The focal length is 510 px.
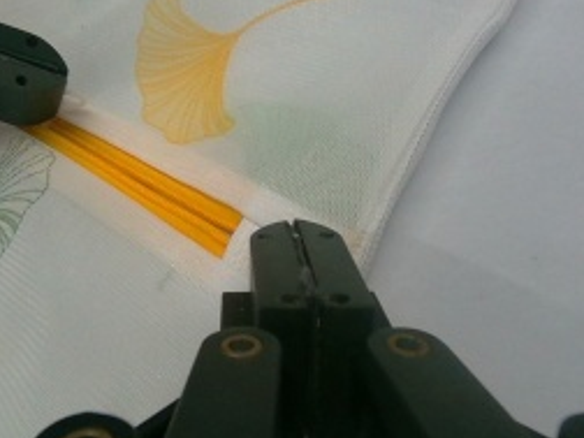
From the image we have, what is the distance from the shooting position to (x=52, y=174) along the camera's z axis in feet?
0.463

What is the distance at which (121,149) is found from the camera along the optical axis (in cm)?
13.8

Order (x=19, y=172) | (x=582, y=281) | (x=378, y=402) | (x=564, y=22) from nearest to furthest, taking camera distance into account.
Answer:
(x=378, y=402) → (x=582, y=281) → (x=564, y=22) → (x=19, y=172)

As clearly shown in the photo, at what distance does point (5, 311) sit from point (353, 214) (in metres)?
0.096

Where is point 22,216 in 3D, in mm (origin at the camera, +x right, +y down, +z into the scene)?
(-78, -1, 139)

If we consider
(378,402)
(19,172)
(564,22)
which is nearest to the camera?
(378,402)

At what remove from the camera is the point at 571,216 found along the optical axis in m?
0.104

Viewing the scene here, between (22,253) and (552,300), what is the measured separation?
130mm

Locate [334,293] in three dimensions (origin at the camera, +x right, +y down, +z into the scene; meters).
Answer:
(0.006, 0.011, 0.073)

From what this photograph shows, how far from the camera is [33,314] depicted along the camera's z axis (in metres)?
0.127

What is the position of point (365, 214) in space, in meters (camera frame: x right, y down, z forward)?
(0.016, -0.001, 0.113)

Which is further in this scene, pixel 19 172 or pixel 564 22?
pixel 19 172

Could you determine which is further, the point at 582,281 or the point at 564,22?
the point at 564,22

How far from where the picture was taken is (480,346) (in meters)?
0.099

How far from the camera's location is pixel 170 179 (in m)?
0.130

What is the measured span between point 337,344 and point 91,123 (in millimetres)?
108

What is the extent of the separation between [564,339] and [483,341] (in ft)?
0.045

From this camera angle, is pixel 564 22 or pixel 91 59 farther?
pixel 91 59

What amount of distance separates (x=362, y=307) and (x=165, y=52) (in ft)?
0.361

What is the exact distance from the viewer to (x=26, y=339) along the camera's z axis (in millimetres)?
119

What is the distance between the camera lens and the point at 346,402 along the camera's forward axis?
73 millimetres

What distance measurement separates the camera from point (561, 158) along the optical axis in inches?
4.28
